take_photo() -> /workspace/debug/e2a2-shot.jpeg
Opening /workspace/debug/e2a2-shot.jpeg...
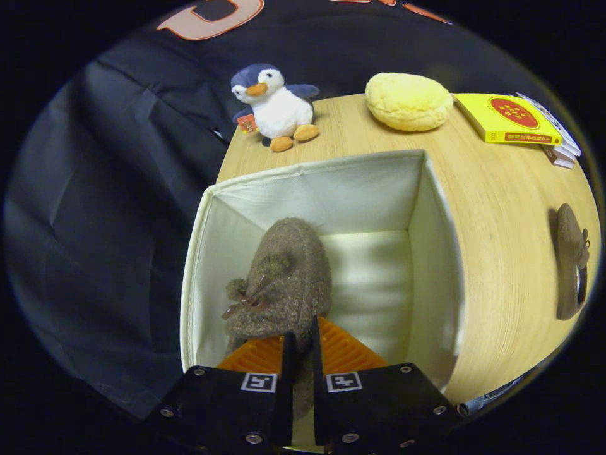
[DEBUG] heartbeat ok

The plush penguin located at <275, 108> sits 13.0 in from the camera.
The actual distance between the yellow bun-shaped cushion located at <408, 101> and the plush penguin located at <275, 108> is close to 9.4 in.
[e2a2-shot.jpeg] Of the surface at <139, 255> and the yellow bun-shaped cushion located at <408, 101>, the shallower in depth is the yellow bun-shaped cushion located at <408, 101>.
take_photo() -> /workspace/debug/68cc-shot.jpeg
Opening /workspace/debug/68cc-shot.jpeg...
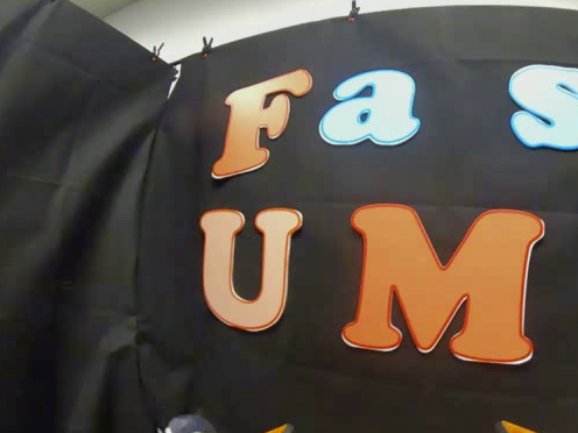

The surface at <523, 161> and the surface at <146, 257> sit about 42.7 in from each other.
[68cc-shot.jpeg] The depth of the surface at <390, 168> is 31.2 in.
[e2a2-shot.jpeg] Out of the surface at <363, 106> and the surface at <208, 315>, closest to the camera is the surface at <208, 315>.
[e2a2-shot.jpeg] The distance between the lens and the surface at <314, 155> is 15.0 in.
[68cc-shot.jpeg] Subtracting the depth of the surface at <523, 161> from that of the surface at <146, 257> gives 20.2 in.
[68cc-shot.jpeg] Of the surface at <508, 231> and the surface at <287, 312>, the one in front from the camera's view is the surface at <508, 231>.
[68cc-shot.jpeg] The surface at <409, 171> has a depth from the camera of 30.2 in.
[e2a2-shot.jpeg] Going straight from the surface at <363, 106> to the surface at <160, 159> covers 27.1 in.
